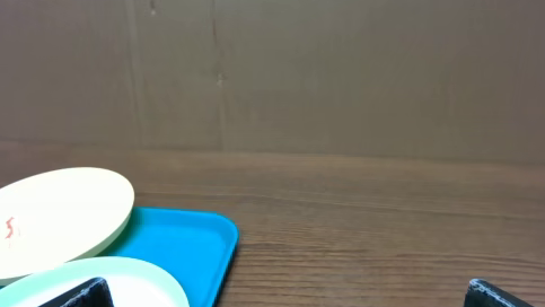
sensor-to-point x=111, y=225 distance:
41 cm
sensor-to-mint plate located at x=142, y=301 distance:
32 cm
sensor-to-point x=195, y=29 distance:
58 cm
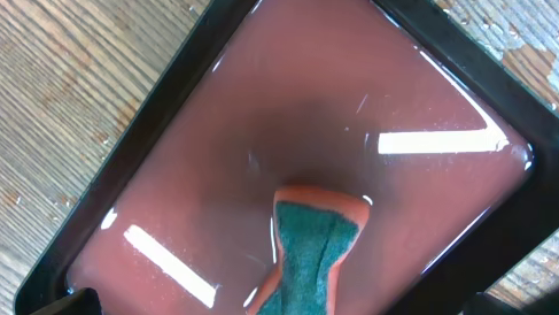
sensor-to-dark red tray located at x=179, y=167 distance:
22 cm
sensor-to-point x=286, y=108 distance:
21 cm
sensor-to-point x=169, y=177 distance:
22 cm
